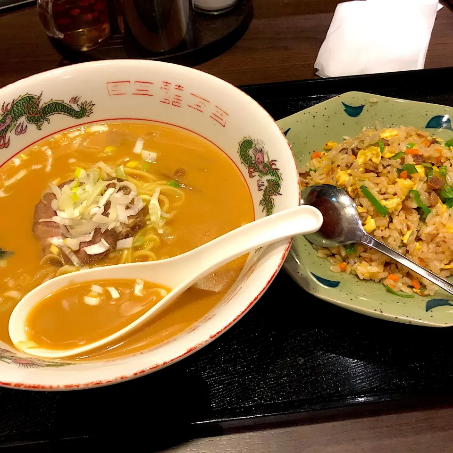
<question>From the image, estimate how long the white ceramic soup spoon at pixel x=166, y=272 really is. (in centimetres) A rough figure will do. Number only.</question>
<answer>17</answer>
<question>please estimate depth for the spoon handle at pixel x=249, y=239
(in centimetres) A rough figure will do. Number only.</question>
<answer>27</answer>
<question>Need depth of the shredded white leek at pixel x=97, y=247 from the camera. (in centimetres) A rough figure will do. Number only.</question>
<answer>32</answer>
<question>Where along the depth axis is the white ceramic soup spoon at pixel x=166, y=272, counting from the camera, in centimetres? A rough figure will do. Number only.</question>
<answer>29</answer>
